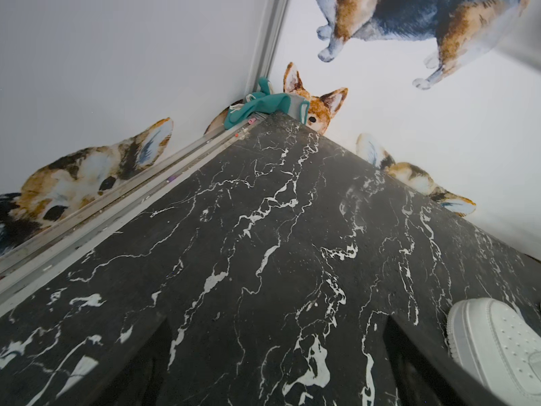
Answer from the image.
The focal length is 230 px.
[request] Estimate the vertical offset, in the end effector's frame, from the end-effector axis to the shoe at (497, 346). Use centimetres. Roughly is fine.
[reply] down 16
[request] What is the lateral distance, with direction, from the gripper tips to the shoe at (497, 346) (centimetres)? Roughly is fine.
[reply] right 24
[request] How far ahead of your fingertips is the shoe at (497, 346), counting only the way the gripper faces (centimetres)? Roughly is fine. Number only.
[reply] 9
